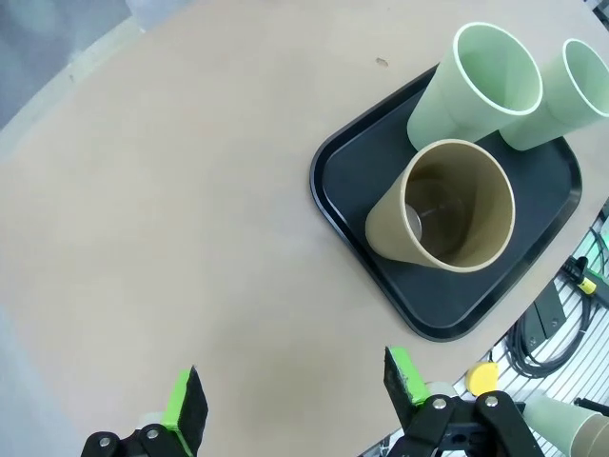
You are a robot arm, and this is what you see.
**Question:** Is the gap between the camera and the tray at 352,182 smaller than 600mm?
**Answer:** Yes.

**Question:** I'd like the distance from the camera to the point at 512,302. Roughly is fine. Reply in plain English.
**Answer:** Looks like 356mm.

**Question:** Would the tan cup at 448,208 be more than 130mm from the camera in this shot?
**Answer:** Yes.

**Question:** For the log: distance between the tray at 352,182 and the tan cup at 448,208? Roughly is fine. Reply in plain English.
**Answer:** Approximately 104mm.

